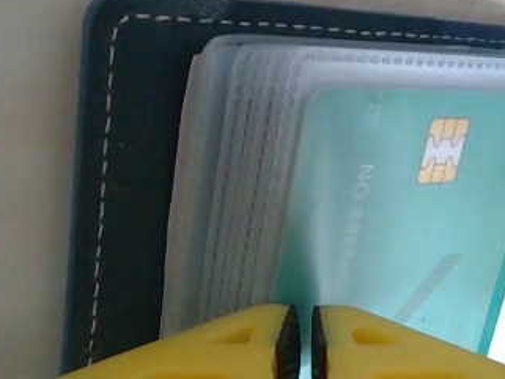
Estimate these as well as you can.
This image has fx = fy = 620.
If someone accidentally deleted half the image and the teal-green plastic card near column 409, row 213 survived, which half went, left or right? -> left
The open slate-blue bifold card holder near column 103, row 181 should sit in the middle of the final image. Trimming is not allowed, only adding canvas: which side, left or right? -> left
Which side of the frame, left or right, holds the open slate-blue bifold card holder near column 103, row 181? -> left
